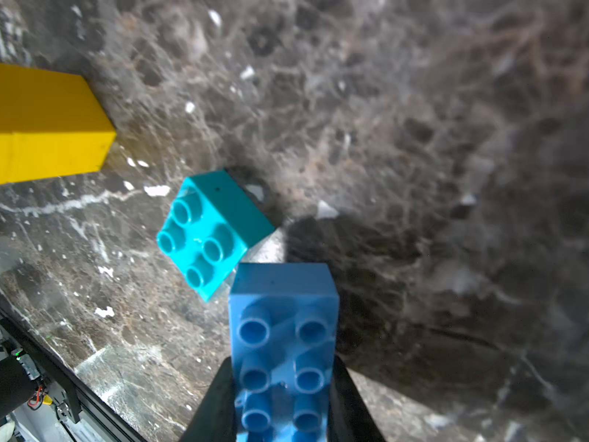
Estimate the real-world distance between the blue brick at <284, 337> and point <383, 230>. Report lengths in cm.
4.3 cm.
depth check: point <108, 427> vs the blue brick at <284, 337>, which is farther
Point <108, 427>.
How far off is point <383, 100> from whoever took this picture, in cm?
7.0 cm.
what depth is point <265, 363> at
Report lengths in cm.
7.2 cm.
